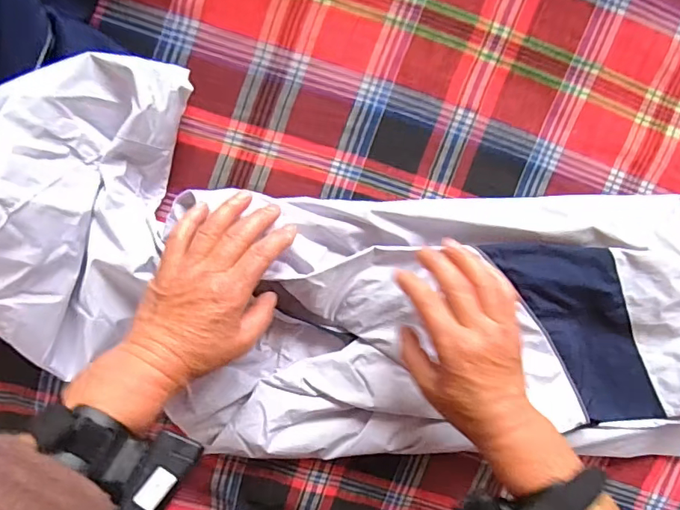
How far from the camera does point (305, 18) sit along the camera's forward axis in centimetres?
44.6

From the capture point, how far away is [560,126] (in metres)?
0.44

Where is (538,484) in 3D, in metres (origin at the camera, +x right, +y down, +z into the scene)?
(0.134, 0.155, 0.308)

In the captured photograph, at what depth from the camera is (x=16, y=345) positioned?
1.306 feet

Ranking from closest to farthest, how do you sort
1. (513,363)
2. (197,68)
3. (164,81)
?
(513,363), (164,81), (197,68)

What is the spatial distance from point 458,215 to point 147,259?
0.26 metres

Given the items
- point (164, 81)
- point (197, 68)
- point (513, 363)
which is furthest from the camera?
point (197, 68)

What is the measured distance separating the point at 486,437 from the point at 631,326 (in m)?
0.20

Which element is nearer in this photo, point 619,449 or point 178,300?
point 178,300

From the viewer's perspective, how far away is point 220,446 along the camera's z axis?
1.412ft

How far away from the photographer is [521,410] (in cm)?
33.6

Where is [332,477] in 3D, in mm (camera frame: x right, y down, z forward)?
(-7, 214, 455)

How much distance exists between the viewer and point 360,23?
44.4cm

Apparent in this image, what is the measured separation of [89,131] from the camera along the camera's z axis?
0.40 meters

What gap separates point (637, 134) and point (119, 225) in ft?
1.48

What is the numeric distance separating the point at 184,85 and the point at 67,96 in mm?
82

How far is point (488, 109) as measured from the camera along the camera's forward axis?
1.456 feet

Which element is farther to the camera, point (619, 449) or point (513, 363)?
point (619, 449)

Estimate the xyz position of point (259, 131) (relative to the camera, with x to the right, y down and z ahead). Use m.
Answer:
(-0.069, -0.107, 0.454)

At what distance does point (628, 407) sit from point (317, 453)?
11.53 inches

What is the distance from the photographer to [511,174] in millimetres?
448

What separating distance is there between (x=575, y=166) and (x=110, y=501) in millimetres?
449

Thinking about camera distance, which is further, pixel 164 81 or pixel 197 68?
pixel 197 68
